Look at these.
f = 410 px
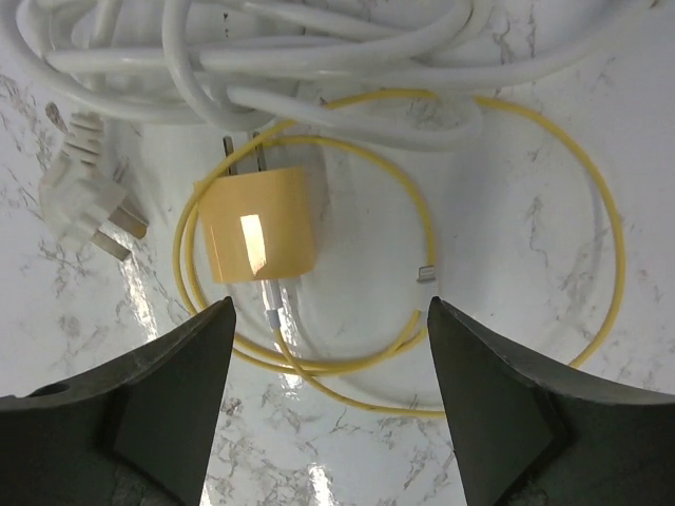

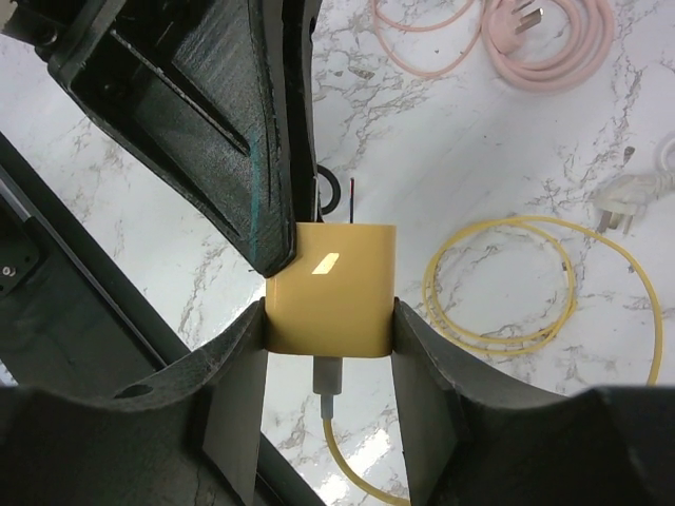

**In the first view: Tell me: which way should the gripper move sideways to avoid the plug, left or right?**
Right.

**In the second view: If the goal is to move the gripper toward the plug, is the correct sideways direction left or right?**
Right.

